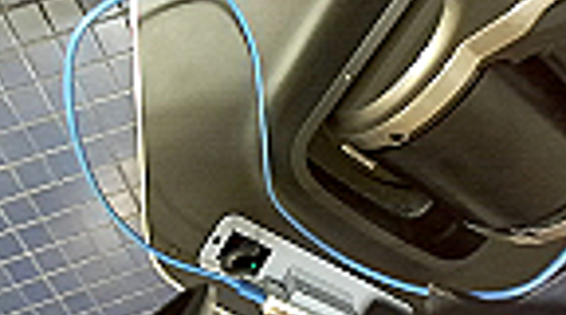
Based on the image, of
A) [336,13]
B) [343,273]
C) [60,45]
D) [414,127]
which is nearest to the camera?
[414,127]

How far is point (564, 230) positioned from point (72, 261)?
714mm

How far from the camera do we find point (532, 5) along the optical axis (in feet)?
0.568

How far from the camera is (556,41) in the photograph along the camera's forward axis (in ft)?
0.584

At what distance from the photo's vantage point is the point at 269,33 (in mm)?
252

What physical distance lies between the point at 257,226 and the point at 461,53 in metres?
0.184

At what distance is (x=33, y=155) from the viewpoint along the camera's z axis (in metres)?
0.553

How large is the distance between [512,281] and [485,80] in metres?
0.271

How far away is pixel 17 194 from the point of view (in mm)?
567

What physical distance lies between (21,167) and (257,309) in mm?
502

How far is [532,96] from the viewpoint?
0.214 meters

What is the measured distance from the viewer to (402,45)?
228mm

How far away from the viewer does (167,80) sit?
241mm

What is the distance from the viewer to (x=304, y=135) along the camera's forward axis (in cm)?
25.2

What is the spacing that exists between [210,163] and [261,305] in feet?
0.382

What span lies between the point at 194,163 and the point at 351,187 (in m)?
0.162

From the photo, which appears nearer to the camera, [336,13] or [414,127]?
[414,127]

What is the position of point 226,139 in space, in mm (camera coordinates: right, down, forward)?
(-43, -13, 263)

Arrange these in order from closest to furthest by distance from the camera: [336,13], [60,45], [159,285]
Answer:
[336,13] < [60,45] < [159,285]

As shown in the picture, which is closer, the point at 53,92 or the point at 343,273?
the point at 343,273

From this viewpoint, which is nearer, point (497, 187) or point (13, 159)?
point (497, 187)

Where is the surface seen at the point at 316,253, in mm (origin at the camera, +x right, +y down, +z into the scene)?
(29, 84, 307)

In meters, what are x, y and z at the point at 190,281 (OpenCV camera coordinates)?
(-0.073, 0.098, 0.270)
